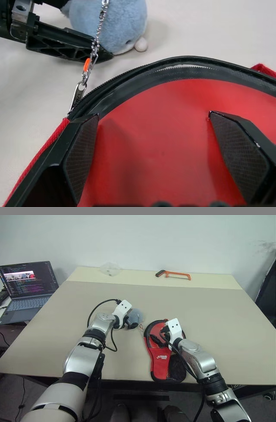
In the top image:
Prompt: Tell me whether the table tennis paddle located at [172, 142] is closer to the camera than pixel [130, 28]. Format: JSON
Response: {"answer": true}

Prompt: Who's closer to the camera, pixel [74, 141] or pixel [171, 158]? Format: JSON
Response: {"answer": "pixel [74, 141]"}

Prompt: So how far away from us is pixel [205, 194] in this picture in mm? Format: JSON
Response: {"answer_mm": 84}

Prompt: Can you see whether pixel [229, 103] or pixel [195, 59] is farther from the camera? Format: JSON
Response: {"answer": "pixel [195, 59]"}

